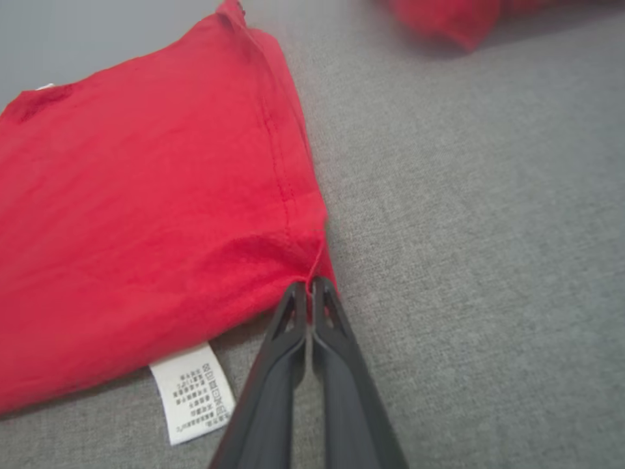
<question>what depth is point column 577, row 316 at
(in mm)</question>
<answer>By my estimate, point column 577, row 316 is 98 mm from the camera.</answer>
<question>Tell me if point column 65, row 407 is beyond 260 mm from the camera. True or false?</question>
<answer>false</answer>
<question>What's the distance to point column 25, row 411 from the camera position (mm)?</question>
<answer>The depth of point column 25, row 411 is 123 mm.</answer>
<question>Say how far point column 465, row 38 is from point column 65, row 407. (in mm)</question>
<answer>distance from point column 465, row 38 to point column 65, row 407 is roughly 252 mm</answer>
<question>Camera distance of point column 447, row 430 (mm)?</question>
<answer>The camera is separated from point column 447, row 430 by 91 mm.</answer>
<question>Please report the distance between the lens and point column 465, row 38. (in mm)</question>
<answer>Looking through the camera, point column 465, row 38 is about 173 mm away.</answer>
